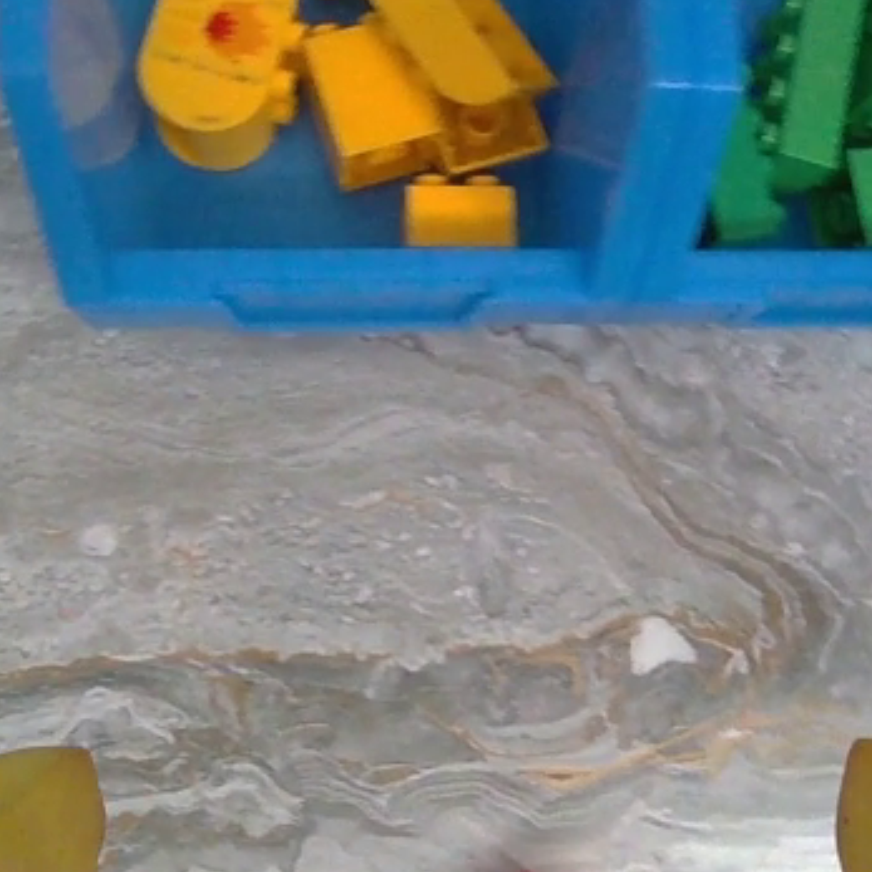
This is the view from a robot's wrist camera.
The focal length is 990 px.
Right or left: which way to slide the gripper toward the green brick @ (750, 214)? right
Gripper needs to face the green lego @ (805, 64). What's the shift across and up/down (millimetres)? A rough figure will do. Shift 108 mm right and 42 mm up.
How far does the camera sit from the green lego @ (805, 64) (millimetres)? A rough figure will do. 312 mm from the camera.
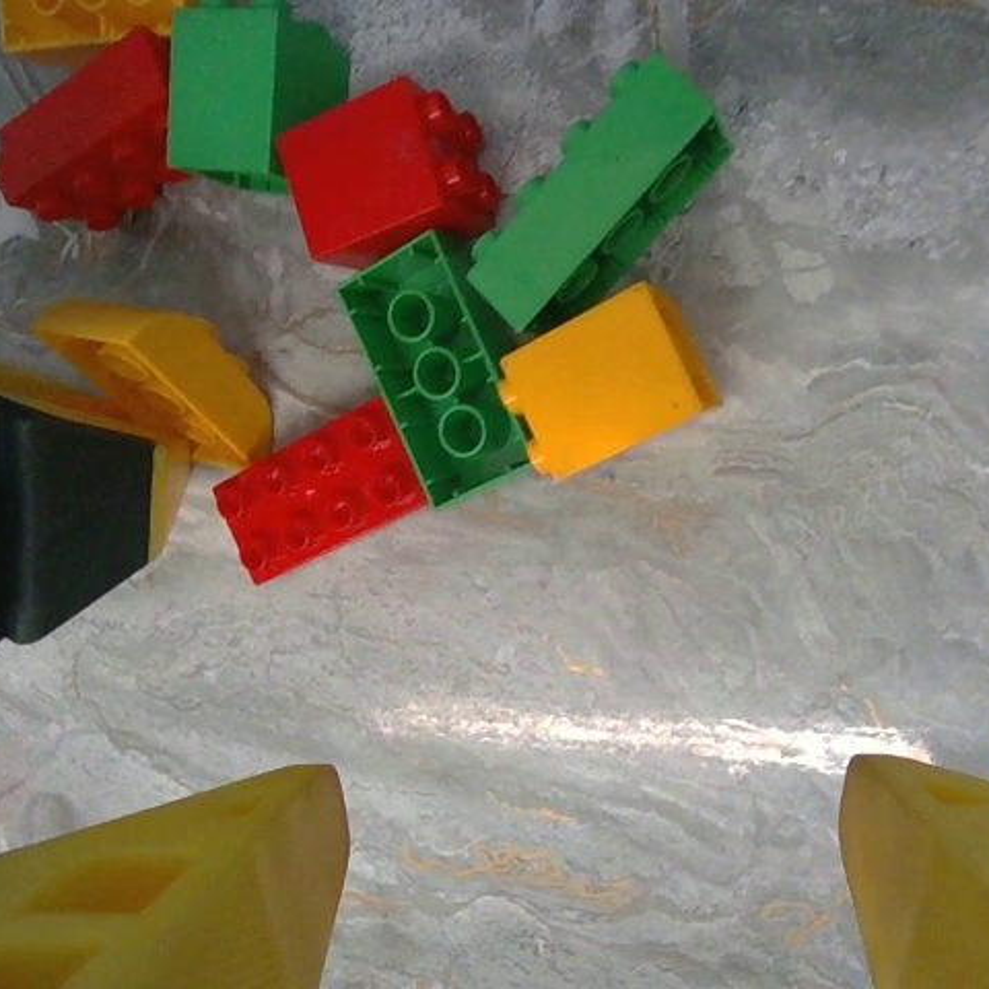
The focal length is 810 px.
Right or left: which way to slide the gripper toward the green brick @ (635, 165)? right
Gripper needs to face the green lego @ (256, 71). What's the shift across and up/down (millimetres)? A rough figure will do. Shift 81 mm left and 83 mm up.
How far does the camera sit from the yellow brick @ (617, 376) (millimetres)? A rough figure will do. 179 mm from the camera.
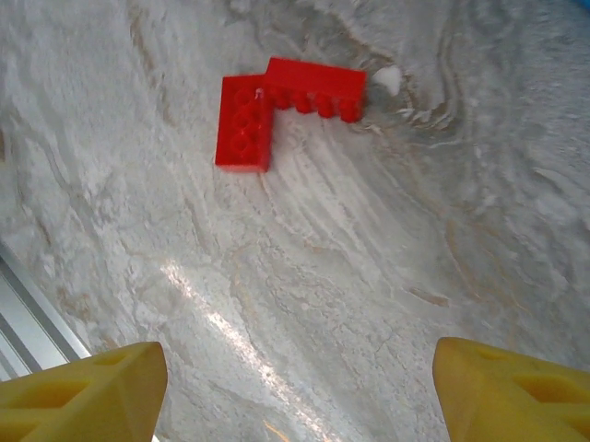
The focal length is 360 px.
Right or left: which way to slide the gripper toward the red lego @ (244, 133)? left
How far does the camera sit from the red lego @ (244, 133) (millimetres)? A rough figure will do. 240 mm from the camera.
